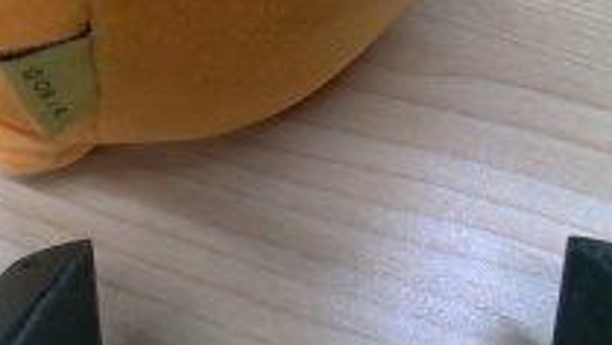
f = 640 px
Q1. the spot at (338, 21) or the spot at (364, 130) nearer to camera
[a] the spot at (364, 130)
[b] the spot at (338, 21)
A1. b

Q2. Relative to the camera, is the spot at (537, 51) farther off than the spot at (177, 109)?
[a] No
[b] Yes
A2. b

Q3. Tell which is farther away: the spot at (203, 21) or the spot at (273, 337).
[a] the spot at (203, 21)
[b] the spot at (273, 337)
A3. b

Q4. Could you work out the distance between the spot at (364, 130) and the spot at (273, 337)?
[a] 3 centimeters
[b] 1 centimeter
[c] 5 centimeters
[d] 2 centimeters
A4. c

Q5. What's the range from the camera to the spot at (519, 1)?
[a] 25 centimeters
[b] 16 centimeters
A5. b

